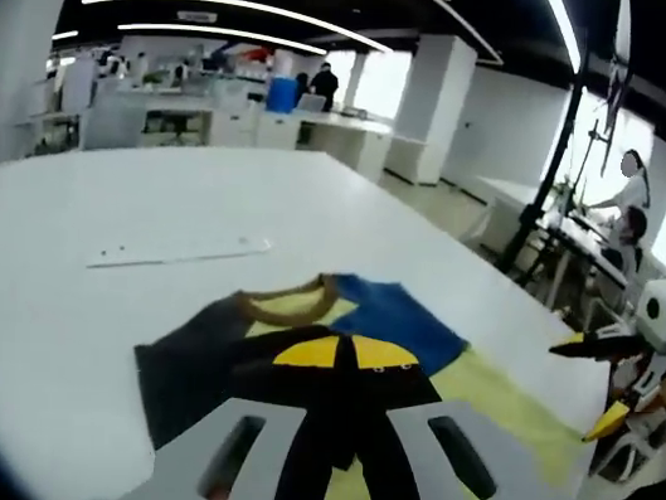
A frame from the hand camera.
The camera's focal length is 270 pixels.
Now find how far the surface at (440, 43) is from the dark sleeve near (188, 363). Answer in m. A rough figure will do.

Roughly 4.77 metres

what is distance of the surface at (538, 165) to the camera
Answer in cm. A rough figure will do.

Roughly 319 centimetres

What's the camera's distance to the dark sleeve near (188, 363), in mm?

Roughly 211 millimetres

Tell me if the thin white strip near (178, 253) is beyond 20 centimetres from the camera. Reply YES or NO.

YES

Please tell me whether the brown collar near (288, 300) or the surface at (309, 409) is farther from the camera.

The brown collar near (288, 300)

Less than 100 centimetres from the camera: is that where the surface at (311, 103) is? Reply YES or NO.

NO

